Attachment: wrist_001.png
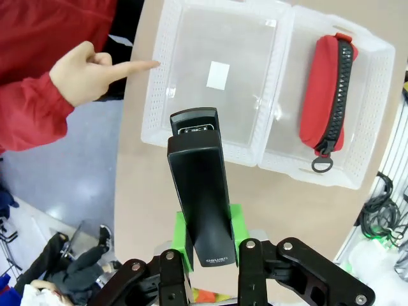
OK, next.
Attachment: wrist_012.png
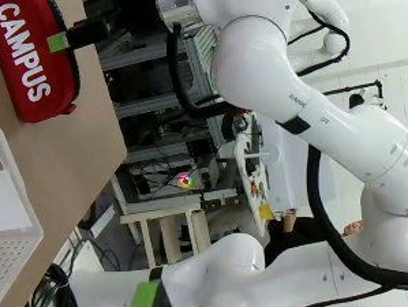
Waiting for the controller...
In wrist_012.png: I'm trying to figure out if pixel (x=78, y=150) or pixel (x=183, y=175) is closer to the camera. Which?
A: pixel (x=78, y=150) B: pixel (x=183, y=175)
A
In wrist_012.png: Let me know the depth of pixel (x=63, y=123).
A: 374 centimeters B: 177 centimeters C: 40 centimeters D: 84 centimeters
D
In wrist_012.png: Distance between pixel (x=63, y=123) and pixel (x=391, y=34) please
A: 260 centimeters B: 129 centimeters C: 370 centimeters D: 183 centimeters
C
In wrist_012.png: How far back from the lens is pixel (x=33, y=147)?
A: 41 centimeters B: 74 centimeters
B
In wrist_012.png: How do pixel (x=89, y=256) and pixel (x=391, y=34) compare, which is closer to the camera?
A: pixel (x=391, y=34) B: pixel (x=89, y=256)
B
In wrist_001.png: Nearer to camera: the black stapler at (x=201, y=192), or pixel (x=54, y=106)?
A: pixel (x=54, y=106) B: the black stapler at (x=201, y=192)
B
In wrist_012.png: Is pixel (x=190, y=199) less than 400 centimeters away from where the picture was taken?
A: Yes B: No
A
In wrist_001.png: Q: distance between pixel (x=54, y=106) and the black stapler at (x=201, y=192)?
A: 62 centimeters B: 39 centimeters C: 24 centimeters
C
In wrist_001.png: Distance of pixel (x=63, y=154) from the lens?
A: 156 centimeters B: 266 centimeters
A
